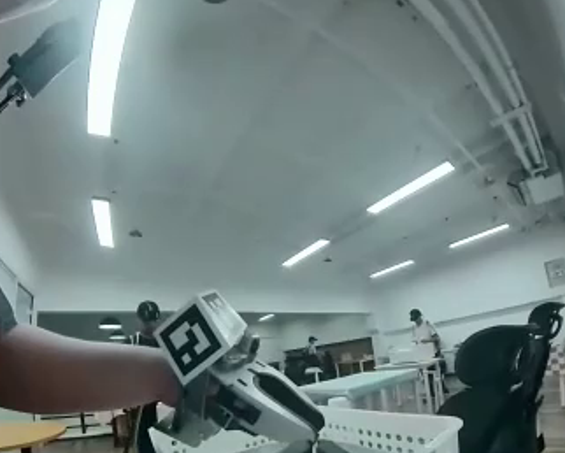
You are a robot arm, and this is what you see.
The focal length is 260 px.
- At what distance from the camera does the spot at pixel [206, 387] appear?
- About 21.0 centimetres.
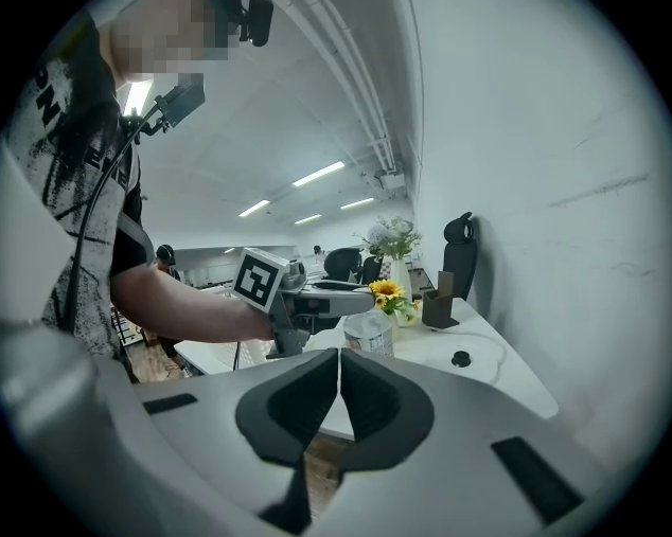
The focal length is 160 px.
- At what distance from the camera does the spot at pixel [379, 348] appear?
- About 21.3 centimetres.
